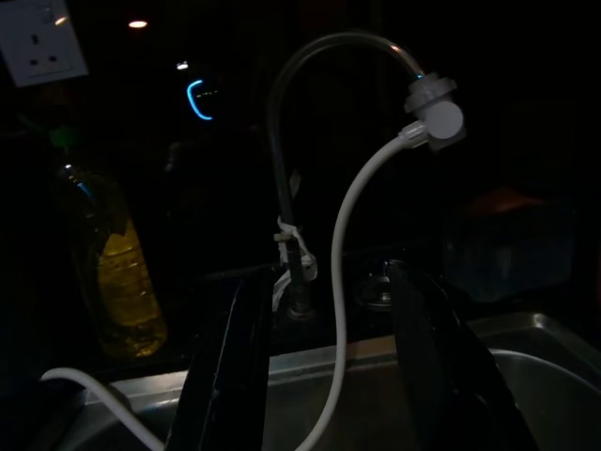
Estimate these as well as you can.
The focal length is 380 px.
(1) 0.5 m — is the surface at <288, 374> closer than that to the camera? Write 1 for yes and 0 for no.
Solution: 1
(2) What distance is the tap @ <286, 235> from the camera at?
Solution: 0.419 m
(3) what is distance of the surface at <532, 215> to the camera
Solution: 0.404 m
